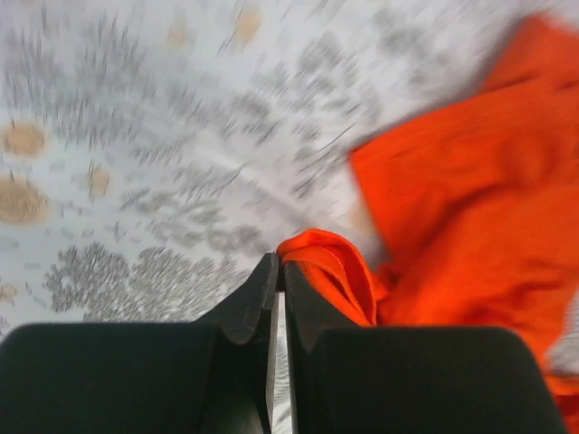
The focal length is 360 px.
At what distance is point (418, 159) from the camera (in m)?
0.258

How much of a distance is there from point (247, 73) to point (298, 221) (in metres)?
0.106

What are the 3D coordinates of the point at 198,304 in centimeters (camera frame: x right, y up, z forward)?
(-6.2, -6.3, 26.4)

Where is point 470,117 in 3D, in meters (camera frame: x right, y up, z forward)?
(0.136, 0.075, 0.254)

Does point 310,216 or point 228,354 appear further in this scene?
point 310,216

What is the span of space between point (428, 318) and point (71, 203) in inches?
10.67

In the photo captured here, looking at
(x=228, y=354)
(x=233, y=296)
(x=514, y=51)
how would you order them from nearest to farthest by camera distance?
(x=228, y=354) < (x=233, y=296) < (x=514, y=51)

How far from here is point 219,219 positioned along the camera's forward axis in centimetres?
24.7

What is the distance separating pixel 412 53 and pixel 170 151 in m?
0.176

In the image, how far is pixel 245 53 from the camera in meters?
0.218

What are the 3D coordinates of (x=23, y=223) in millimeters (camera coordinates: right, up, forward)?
(-163, -2, 221)

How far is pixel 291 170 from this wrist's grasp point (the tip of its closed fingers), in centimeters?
11.2

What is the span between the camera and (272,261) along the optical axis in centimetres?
13.2

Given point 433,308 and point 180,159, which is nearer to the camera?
point 180,159

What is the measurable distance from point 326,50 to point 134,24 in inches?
4.57

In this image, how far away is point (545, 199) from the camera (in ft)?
0.901

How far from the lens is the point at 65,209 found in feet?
0.732

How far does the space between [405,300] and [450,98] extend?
0.505ft

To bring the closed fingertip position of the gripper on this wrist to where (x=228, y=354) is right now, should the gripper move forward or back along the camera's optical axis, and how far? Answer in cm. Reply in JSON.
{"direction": "back", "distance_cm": 10.8}

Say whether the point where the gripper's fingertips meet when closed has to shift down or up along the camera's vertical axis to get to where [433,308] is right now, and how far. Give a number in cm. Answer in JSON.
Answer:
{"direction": "down", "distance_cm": 5.2}

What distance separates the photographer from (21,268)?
229 mm

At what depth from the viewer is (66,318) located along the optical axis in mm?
246

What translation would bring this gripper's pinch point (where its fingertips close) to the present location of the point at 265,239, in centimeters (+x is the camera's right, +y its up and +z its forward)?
(-1.1, 0.4, 11.0)

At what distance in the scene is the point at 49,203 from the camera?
0.220 metres

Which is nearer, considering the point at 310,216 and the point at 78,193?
the point at 78,193

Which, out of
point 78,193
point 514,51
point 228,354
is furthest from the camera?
point 514,51

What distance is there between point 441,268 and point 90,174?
25.5cm
